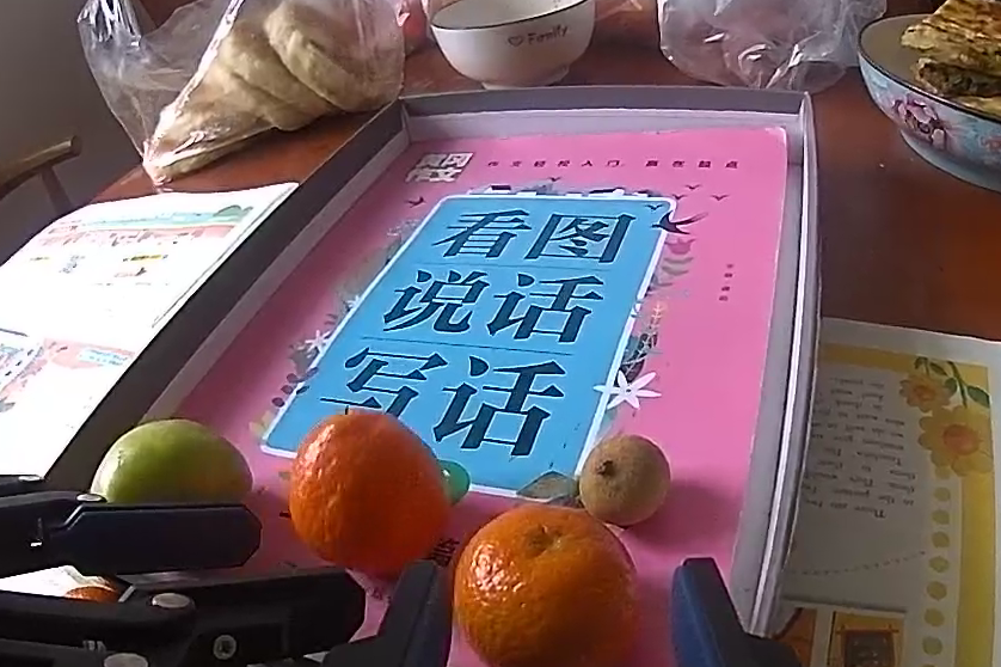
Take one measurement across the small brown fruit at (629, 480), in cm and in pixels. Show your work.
Physical size ≈ 2.3 cm
Edge pixels: (580, 468), (668, 490)
Size in pixels = √((668 − 580)² + (490 − 468)²) = 91 px
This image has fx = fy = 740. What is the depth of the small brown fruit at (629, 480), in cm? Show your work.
Depth = focal length × physical size ÷ size in pixels = 740 × 2.3 ÷ 91 = 18.7 cm
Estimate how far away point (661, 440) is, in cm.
21.5
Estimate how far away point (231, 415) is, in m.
0.25
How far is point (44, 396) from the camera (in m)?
0.30
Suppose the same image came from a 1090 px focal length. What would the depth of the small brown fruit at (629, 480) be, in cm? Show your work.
Depth = focal length × physical size ÷ size in pixels = 1090 × 2.3 ÷ 91 = 27.5 cm
